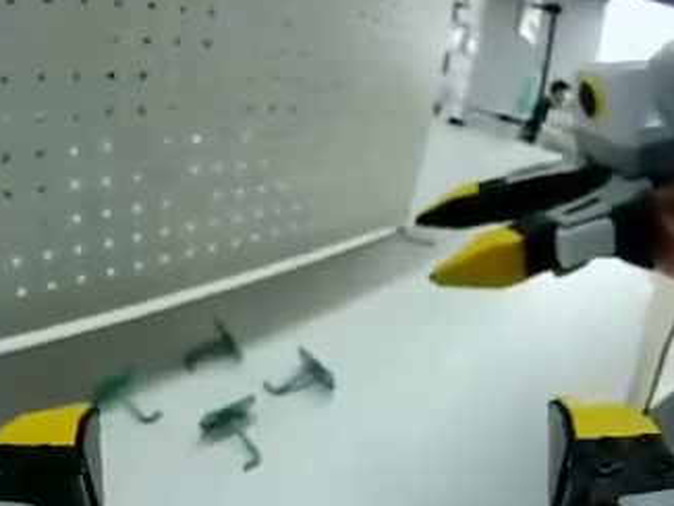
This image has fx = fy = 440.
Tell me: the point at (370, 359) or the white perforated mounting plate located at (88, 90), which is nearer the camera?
Closer: the white perforated mounting plate located at (88, 90)
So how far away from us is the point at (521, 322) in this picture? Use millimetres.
The point at (521, 322) sits about 452 mm away.
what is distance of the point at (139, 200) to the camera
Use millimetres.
The depth is 319 mm.
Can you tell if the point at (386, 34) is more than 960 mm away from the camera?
no
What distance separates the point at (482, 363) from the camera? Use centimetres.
It's roughly 38.0 cm from the lens.
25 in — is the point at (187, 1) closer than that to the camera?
yes
